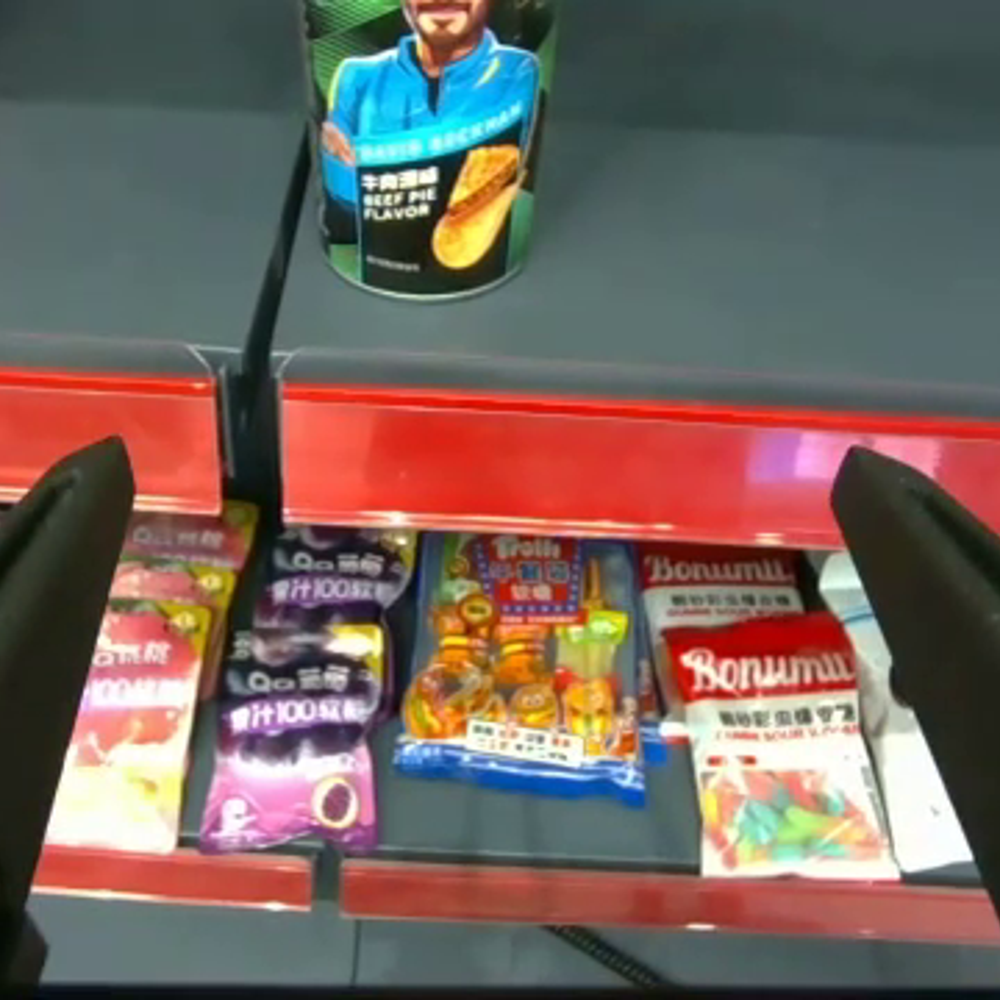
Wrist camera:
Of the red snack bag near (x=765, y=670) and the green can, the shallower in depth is the green can.
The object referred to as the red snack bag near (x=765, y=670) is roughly 16.2 centimetres long.
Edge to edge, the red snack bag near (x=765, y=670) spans 11.0 centimetres.
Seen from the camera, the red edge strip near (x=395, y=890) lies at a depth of 57.0 centimetres.
